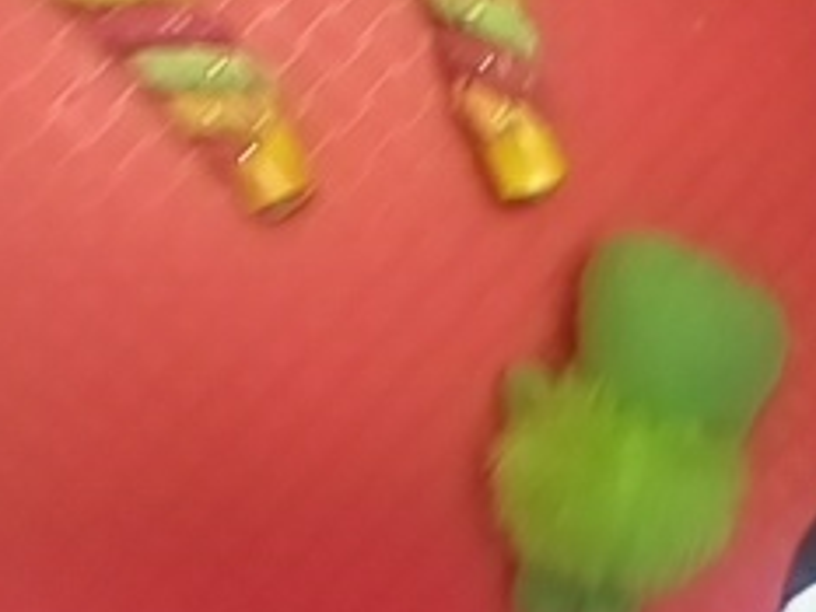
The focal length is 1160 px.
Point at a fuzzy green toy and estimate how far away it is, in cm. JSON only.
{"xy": [621, 463], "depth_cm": 19.2}
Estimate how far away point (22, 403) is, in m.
0.217
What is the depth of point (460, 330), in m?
0.223
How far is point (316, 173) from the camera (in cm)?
22.1
